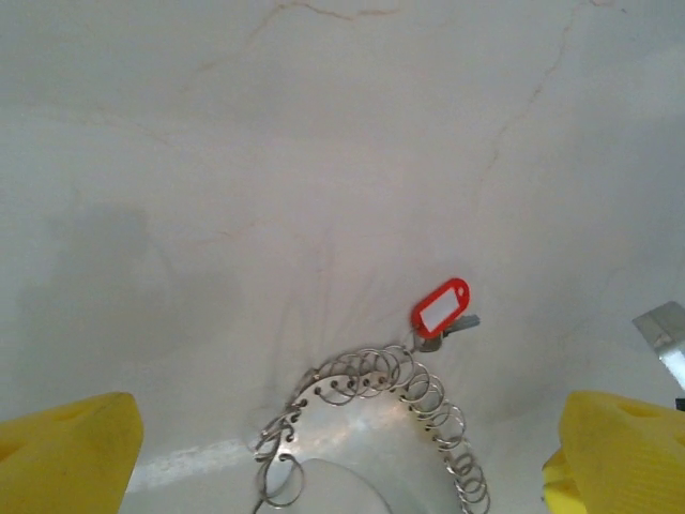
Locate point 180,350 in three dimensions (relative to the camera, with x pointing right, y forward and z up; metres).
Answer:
(-0.072, 0.185, -0.042)

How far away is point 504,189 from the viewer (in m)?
0.279

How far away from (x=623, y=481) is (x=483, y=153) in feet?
0.735

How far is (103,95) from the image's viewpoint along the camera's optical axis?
0.166 m

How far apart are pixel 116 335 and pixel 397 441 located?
165 millimetres

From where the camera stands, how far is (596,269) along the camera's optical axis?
335 millimetres

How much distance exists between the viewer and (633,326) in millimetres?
366

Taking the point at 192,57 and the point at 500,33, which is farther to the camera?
the point at 500,33

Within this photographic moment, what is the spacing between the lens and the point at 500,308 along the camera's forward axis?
283mm

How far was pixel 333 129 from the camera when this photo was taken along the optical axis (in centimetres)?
21.6

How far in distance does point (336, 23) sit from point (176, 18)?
79 millimetres

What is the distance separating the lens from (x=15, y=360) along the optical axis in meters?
0.157

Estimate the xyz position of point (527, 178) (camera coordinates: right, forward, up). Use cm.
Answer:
(12.7, 28.9, 5.4)

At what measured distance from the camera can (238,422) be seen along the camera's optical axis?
7.85 inches

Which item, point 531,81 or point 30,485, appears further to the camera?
point 531,81

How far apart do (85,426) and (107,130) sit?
13.1 centimetres

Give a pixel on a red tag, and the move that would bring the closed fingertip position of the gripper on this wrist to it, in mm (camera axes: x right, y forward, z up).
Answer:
(441, 308), offset (58, 161, 3)

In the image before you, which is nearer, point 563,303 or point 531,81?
point 531,81
